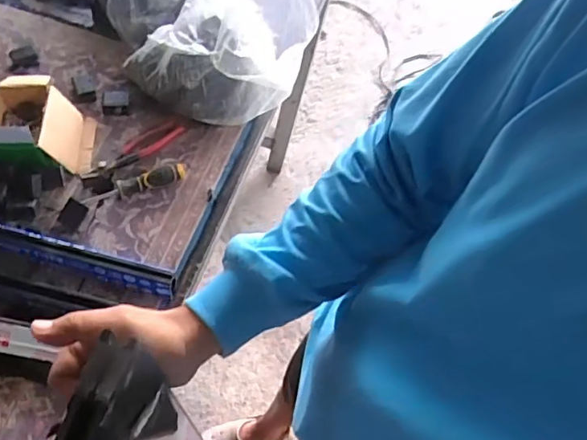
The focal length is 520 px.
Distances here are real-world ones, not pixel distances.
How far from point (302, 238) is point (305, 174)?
1365mm

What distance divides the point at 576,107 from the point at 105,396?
280mm

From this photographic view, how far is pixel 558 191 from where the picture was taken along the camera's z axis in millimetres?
256

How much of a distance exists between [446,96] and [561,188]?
0.433 feet

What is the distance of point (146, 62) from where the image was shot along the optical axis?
33.54 inches

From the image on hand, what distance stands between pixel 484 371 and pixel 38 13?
1.008 metres

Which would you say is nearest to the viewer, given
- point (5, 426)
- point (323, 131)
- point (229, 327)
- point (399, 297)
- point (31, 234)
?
point (399, 297)

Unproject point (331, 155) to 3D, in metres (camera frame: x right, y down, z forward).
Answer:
(0.109, -0.208, 1.829)

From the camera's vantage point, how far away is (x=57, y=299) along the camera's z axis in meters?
0.667

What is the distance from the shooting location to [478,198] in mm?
316

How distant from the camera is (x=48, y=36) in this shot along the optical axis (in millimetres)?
932

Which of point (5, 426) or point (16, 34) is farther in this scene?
point (16, 34)

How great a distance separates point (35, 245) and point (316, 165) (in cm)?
122.2

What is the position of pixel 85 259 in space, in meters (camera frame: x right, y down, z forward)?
(-0.290, 0.055, 0.678)

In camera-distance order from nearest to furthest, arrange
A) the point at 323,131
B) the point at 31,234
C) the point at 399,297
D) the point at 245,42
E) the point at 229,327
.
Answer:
1. the point at 399,297
2. the point at 229,327
3. the point at 31,234
4. the point at 245,42
5. the point at 323,131

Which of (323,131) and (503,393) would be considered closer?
(503,393)

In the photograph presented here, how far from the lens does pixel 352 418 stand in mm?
395

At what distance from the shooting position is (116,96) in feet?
2.846

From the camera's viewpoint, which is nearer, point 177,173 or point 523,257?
point 523,257

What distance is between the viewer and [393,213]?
0.436m

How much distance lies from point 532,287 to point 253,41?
2.179 ft

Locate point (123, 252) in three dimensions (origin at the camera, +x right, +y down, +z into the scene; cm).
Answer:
(-25.8, 4.9, 74.6)

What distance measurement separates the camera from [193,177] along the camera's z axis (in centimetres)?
83.5
